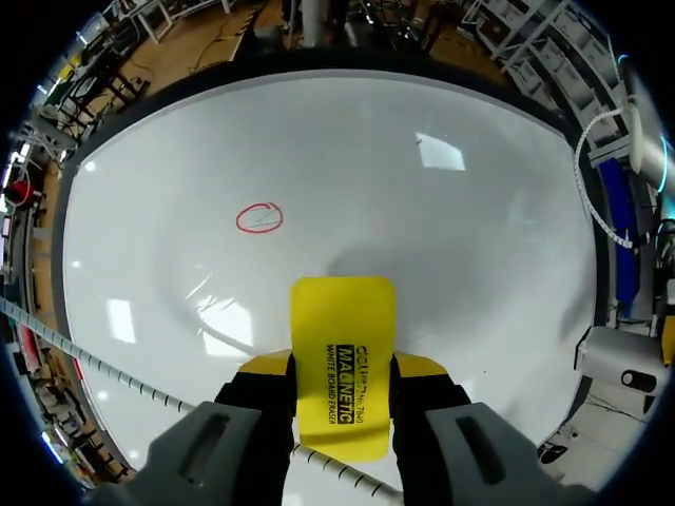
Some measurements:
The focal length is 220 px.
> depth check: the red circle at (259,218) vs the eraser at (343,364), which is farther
That's the red circle.
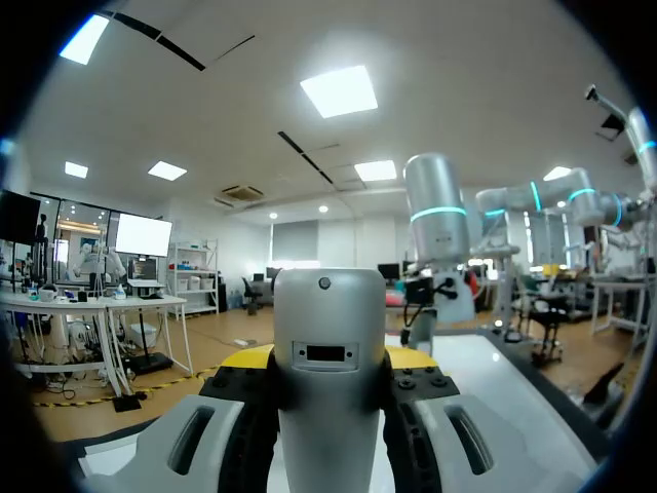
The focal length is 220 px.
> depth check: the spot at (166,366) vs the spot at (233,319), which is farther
That's the spot at (233,319).
